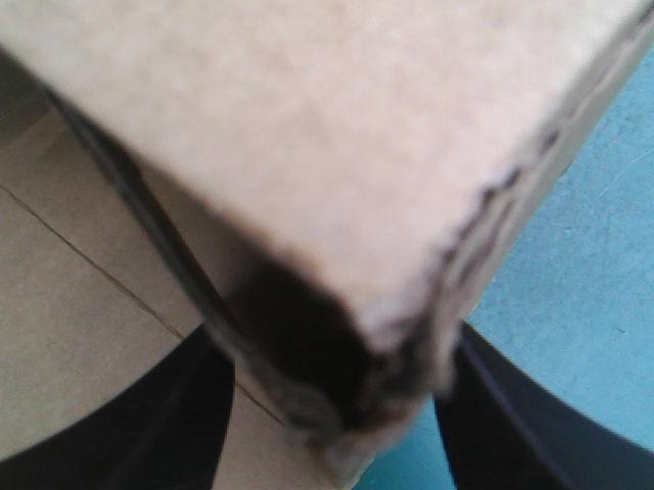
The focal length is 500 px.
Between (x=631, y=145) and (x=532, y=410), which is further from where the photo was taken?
(x=631, y=145)

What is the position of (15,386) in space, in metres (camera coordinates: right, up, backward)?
(-0.144, -0.076, -0.236)

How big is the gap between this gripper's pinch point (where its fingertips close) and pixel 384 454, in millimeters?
116

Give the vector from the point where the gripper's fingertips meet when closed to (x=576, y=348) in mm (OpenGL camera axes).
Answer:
(109, -24, -102)

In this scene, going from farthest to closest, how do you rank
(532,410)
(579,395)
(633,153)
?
(633,153) > (579,395) > (532,410)

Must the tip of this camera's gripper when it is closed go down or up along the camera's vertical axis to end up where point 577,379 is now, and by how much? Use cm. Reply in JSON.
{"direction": "down", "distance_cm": 3.6}

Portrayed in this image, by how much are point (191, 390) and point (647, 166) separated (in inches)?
9.99

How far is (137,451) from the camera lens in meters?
0.068

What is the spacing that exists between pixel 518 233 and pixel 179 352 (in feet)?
0.634

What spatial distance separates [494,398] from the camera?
8.4cm

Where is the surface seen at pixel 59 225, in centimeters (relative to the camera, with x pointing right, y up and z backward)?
(-14.0, -0.2, -26.7)

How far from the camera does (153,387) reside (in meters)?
0.087

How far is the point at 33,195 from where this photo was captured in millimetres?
275

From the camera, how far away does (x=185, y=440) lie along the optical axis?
0.087 meters

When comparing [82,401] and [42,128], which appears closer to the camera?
[82,401]

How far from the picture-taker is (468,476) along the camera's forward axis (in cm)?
9.8

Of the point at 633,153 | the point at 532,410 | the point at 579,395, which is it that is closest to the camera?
the point at 532,410

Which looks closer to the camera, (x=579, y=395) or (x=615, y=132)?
(x=579, y=395)

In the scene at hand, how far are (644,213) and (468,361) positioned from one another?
0.198m

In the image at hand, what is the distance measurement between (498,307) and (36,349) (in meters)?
0.218

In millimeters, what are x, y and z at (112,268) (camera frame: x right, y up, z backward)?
(-107, -24, -255)

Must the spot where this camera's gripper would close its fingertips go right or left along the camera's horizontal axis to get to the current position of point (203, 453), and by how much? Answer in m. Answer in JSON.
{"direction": "left", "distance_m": 0.025}

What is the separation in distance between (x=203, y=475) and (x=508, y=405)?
0.059 metres

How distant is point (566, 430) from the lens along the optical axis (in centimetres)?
7.4

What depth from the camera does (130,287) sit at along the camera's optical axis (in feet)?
0.824

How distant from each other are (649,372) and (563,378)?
0.036 m

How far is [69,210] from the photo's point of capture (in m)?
0.270
